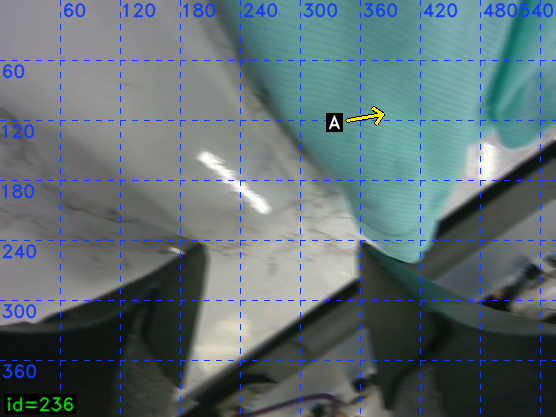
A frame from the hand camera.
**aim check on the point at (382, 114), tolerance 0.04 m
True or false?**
false

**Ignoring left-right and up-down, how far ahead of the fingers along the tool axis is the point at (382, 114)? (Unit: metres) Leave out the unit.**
0.012

